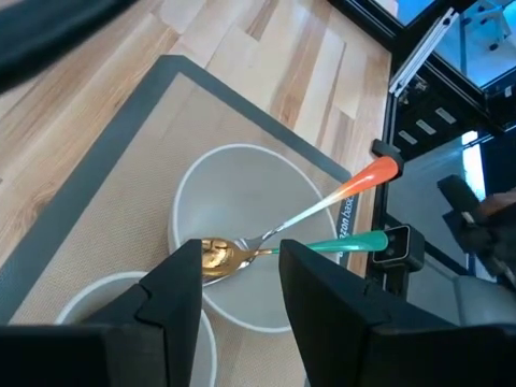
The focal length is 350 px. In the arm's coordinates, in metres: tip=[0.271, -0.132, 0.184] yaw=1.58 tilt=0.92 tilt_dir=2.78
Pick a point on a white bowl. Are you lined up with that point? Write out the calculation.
White bowl: at (244, 189)
Going straight down, the gripper lands at: (116, 331)
Gap right in the image ≈ 0.099 m
Gap up in the image ≈ 0.128 m
Image right, in the arm's axes = (cos(yaw), sin(yaw)) = (cos(1.58), sin(1.58)) = (-0.009, 1.000)
Image up, in the arm's axes = (-sin(yaw), cos(yaw)) = (-1.000, -0.009)
Move = gap right * image right + gap up * image up = 0.099 * (-0.009, 1.000) + 0.128 * (-1.000, -0.009) = (-0.129, 0.098) m
Target = tip + move = (0.271, -0.132) + (-0.129, 0.098) = (0.142, -0.034) m
Distance to move = sqrt((-0.129)^2 + 0.098^2) = 0.162 m
Lined up (within 0.02 m)? 0.162 >= 0.02, so no
